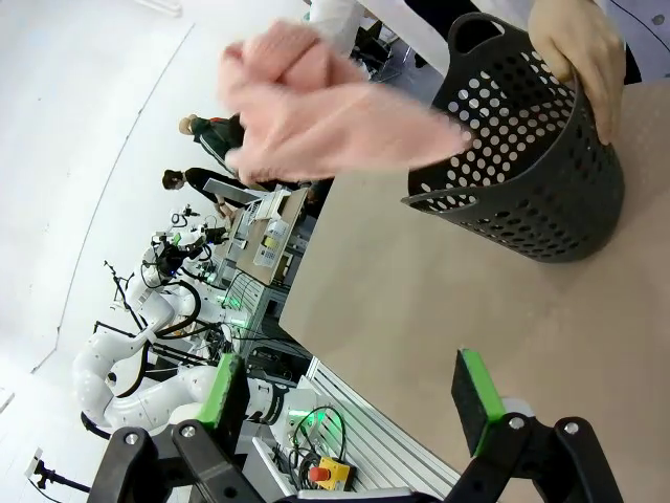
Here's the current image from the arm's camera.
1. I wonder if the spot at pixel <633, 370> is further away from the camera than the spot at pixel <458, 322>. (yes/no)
No
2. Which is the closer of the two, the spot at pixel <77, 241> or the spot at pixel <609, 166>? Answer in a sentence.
The spot at pixel <609, 166> is closest.
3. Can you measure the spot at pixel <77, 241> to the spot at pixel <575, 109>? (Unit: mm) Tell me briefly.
Around 4473mm.
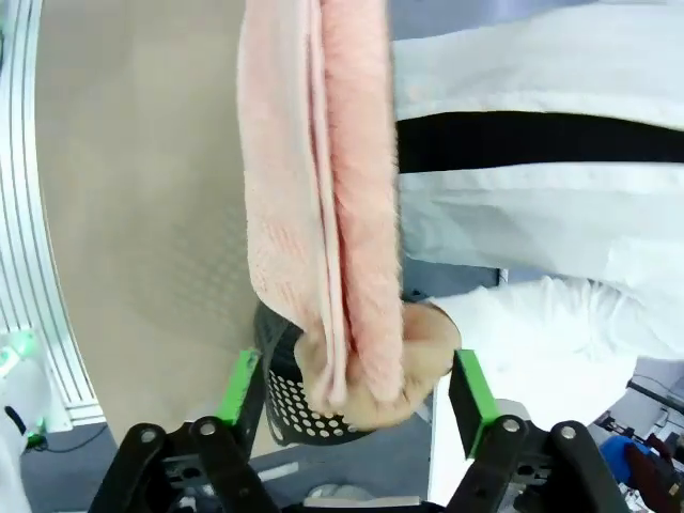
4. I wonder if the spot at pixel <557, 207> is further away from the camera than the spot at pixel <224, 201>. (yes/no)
No
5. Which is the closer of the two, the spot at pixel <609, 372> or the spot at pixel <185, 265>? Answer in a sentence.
The spot at pixel <185, 265> is closest.
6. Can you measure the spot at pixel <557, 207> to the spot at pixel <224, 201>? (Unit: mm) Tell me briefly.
Around 472mm.
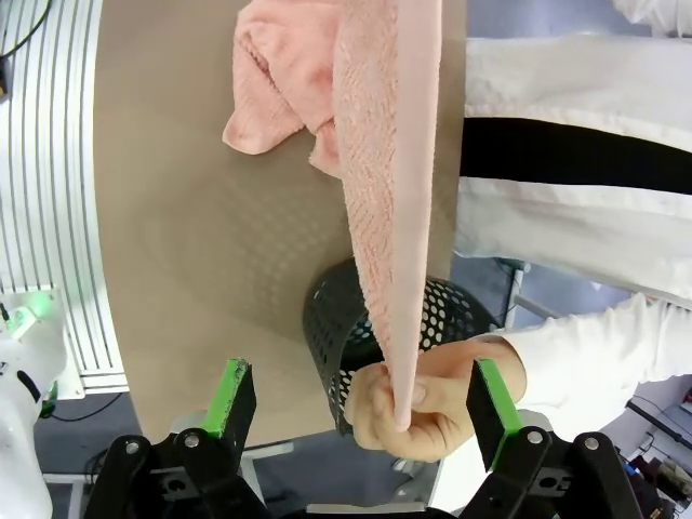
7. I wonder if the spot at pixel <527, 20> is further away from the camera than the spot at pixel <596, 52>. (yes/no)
Yes
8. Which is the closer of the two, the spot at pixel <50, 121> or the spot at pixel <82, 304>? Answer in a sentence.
The spot at pixel <50, 121> is closest.
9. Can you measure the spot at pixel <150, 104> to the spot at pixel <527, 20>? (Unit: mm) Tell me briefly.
Around 1952mm.
